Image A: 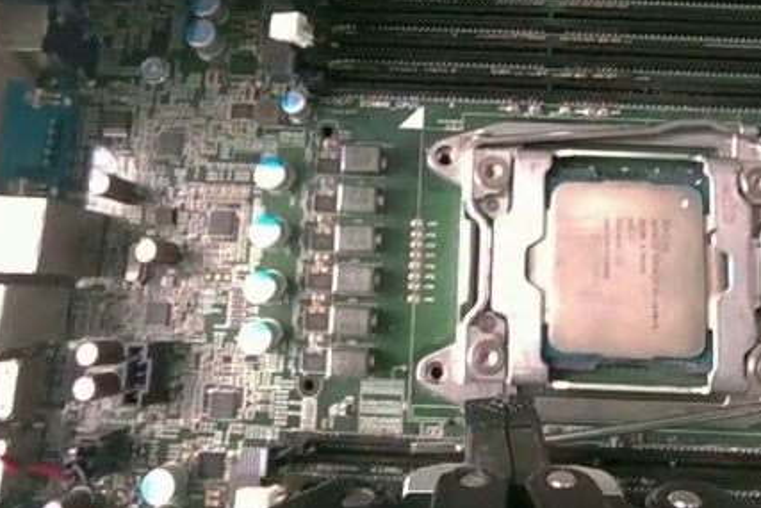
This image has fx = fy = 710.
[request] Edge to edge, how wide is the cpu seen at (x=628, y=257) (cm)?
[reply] The cpu seen at (x=628, y=257) has a width of 4.4 centimeters.
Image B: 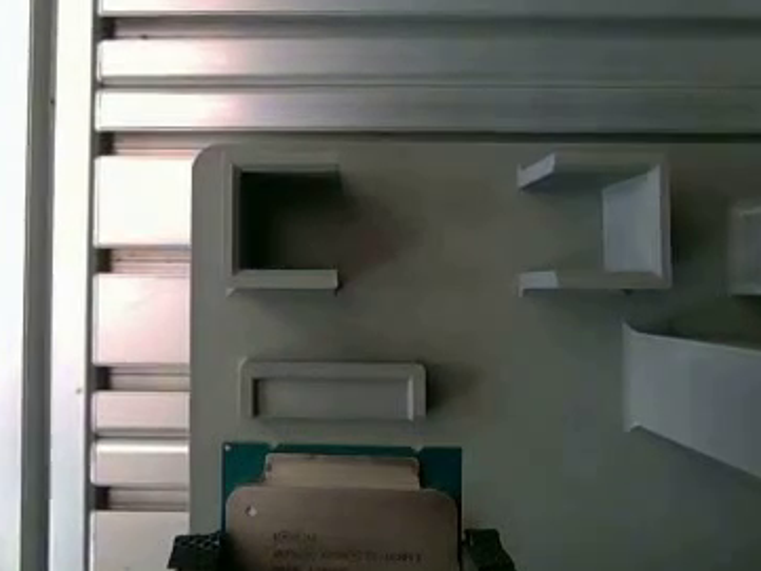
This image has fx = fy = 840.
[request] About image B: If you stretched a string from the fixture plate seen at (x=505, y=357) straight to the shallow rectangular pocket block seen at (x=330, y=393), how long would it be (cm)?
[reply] The actual distance between the fixture plate seen at (x=505, y=357) and the shallow rectangular pocket block seen at (x=330, y=393) is close to 5.9 centimeters.
